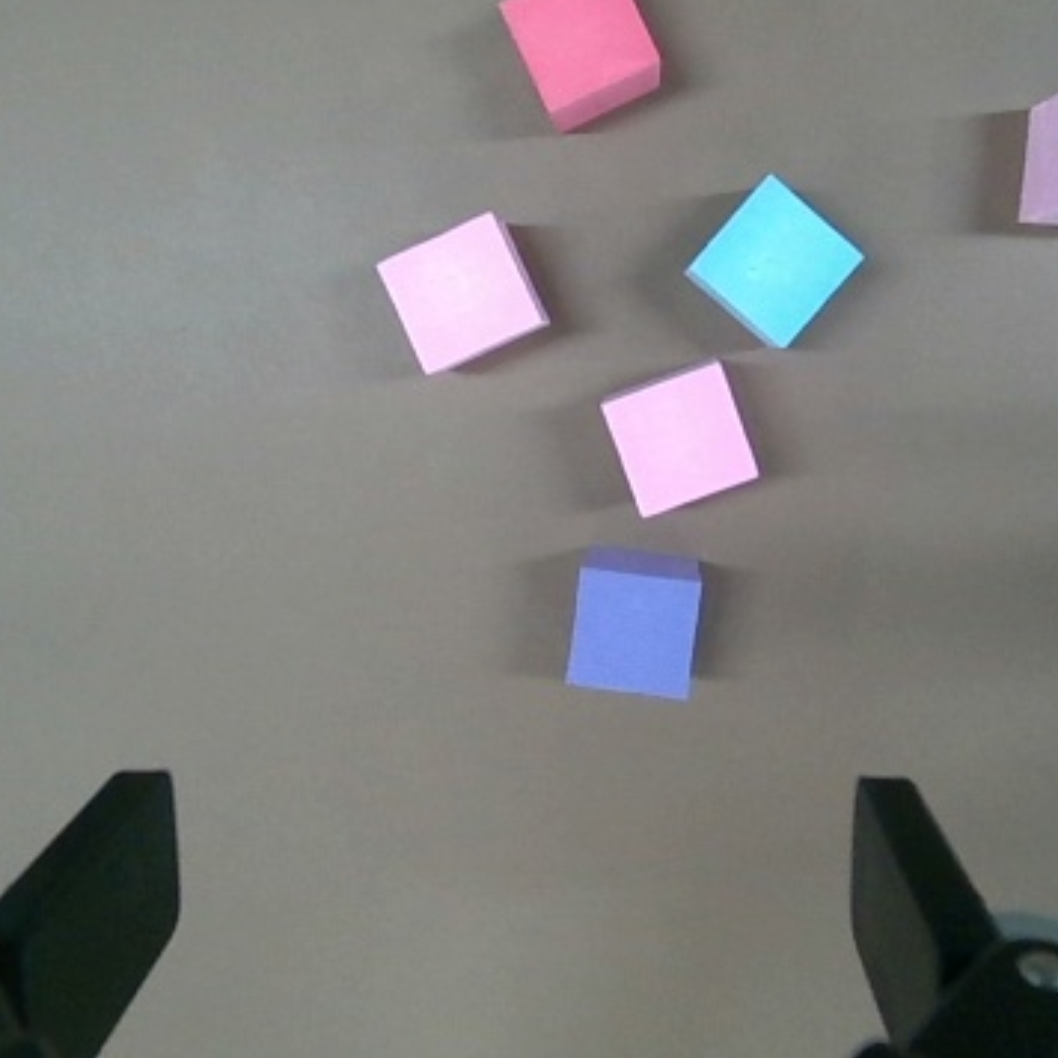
**Can I get the width of the blue block at pixel column 777, row 260? No need to be exact.**
The blue block at pixel column 777, row 260: about 6 cm.

**how wide the pink cube at pixel column 468, row 304 is? No need to be exact.**
About 6 cm across.

